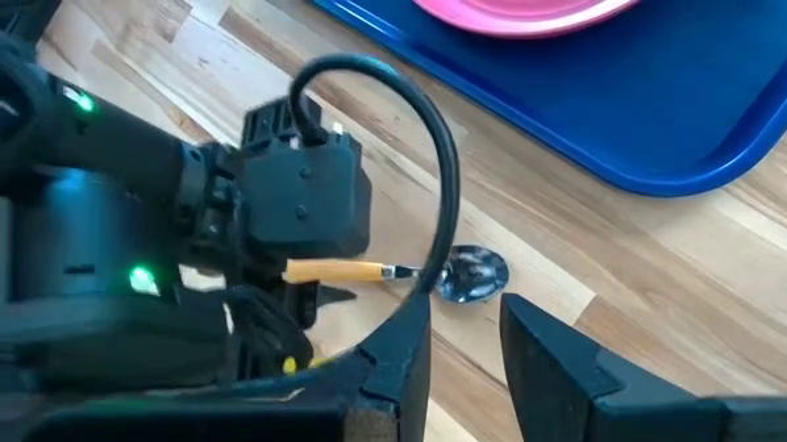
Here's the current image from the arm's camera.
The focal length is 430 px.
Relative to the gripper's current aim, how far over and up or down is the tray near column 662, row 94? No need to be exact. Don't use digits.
fifteen centimetres to the right, five centimetres up

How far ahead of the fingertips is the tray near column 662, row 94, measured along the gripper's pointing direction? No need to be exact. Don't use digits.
twenty-one centimetres

